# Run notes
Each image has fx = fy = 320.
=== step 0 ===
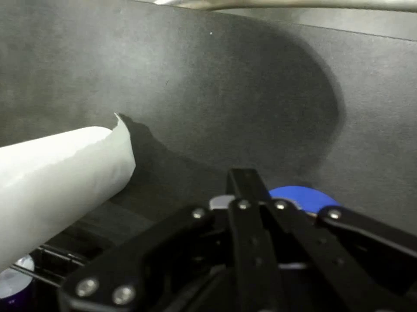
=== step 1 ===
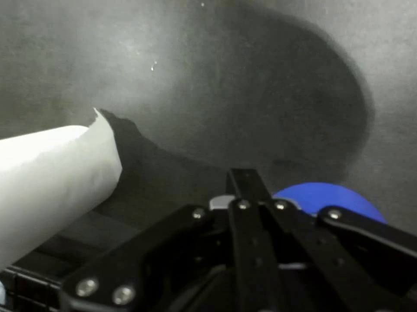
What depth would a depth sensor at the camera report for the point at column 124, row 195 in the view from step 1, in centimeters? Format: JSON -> {"result_cm": 23.7}
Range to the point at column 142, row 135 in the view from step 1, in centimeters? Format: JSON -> {"result_cm": 22.3}
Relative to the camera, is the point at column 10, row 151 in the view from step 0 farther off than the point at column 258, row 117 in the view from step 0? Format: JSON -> {"result": false}
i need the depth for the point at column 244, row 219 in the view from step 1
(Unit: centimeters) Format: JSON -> {"result_cm": 11.7}
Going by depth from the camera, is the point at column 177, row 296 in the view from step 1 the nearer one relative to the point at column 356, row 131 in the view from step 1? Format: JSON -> {"result": true}
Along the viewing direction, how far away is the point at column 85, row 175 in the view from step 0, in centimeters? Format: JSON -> {"result_cm": 20.6}
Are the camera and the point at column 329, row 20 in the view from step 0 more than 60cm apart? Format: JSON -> {"result": false}
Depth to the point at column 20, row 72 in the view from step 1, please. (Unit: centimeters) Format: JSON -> {"result_cm": 23.3}
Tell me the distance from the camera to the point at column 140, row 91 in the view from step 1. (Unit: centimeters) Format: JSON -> {"result_cm": 21.7}
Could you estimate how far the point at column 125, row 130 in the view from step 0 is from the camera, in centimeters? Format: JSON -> {"result_cm": 26.0}
